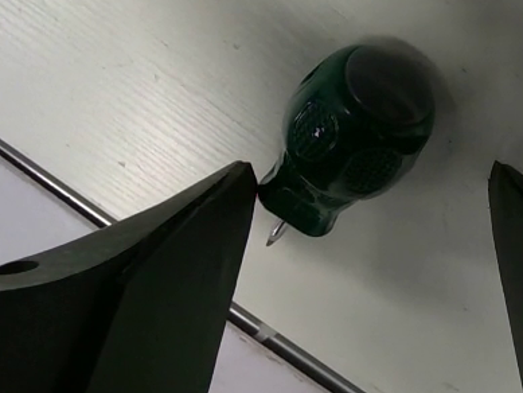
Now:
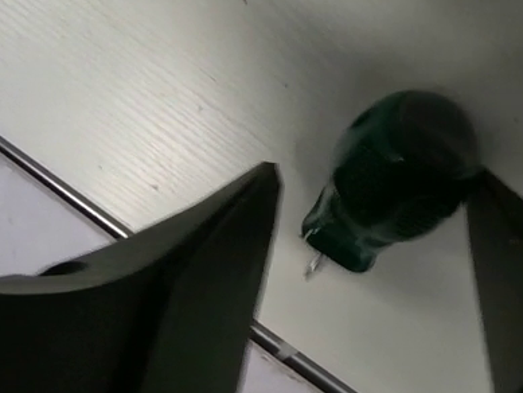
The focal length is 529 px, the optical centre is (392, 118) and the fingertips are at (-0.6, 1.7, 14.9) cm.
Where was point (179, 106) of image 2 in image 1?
[137, 77]
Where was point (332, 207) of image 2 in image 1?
[285, 168]
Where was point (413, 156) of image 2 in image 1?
[361, 110]
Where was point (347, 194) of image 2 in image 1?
[298, 153]
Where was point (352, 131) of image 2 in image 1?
[301, 87]
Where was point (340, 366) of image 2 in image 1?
[322, 349]
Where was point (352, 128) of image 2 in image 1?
[302, 85]
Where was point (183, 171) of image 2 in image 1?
[147, 145]
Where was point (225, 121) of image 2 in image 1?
[182, 89]
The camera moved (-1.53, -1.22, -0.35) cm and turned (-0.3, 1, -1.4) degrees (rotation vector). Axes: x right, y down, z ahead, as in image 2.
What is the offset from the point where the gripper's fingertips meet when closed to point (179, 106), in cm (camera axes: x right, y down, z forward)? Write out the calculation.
Match in image 1: (137, 77)
Lens distortion: small
Without the rotation = (137, 77) rotated by (0.3, -1, 1.4) degrees = (127, 67)
Parallax in x = 127 − 179 = -52 px
Pixels from centre = 127 − 392 = -265 px
Depth = (focal length × move right − pixels from centre × move ahead) ÷ parallax = (529 × (-1.53) − (-265) × (-0.35)) ÷ (-52) = (-809.37 − 92.75) ÷ (-52) = -902.12 ÷ (-52) = 17.3 cm
Right of the camera = (x − centre x) × depth ÷ focal length = (179 − 392) × 17.3 ÷ 529 = -7.0 cm
Down from the camera = (y − centre y) × depth ÷ focal length = (106 − 118) × 17.3 ÷ 529 = -0.4 cm
Offset = (right, down, depth) − fingertips = (-7.0, -0.4, 17.3) − (-0.6, 1.7, 14.9) = (-6.4, -2.1, 2.4) cm
Would closing now pinch that exact spot? no
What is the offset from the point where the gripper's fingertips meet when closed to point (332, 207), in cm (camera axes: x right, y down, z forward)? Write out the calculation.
Match in image 1: (285, 168)
Lens distortion: small
Without the rotation = (285, 168) rotated by (0.3, -1, 1.4) degrees = (274, 163)
Parallax in x = 274 − 332 = -58 px
Pixels from centre = 274 − 392 = -118 px
Depth = (focal length × move right − pixels from centre × move ahead) ÷ parallax = (529 × (-1.53) − (-118) × (-0.35)) ÷ (-58) = (-809.37 − 41.3) ÷ (-58) = -850.67 ÷ (-58) = 14.7 cm
Right of the camera = (x − centre x) × depth ÷ focal length = (332 − 392) × 14.7 ÷ 529 = -1.7 cm
Down from the camera = (y − centre y) × depth ÷ focal length = (207 − 118) × 14.7 ÷ 529 = 2.5 cm
Offset = (right, down, depth) − fingertips = (-1.7, 2.5, 14.7) − (-0.6, 1.7, 14.9) = (-1.1, 0.8, -0.2) cm
Would closing now pinch that exact spot? yes
